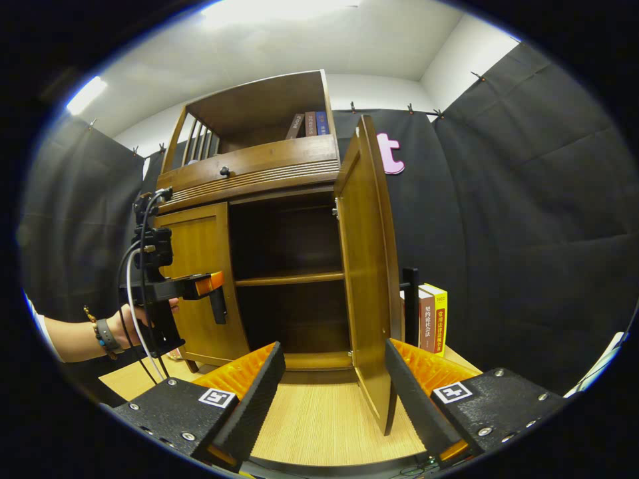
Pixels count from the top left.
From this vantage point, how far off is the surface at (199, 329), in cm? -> Its depth is about 52.7 centimeters.
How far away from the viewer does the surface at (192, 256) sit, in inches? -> 21.0 inches from the camera.
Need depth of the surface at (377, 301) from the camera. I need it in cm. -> Somewhere near 23.0 centimeters.
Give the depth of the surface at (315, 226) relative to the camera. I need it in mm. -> Estimated at 852 millimeters.
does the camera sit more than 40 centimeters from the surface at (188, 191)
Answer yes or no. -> yes
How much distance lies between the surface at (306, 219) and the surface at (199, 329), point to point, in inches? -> My estimate is 24.2 inches.
